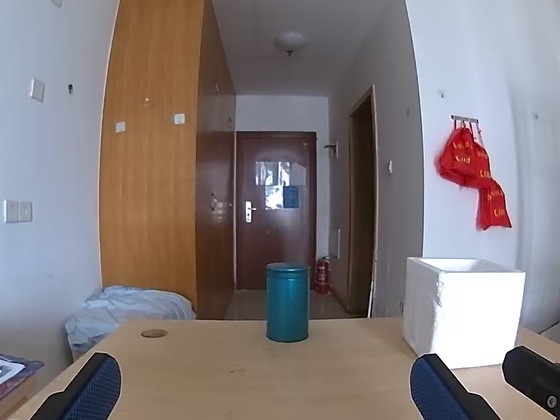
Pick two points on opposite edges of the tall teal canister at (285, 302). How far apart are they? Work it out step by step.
Real size ≈ 8.0 cm
Opposite edges: (266, 302), (308, 302)
Size in pixels = 308 - 266 = 42 px
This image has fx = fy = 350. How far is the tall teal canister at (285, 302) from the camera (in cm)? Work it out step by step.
Depth = focal length × real size / size in pixels = 350 × 8.0 / 42 = 66.7 cm
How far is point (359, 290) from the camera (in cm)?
320.8
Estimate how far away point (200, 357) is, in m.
0.562
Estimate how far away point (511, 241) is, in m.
1.752
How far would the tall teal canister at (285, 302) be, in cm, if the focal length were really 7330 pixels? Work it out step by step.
Depth = focal length × real size / size in pixels = 7330 × 8.0 / 42 = 1396.2 cm
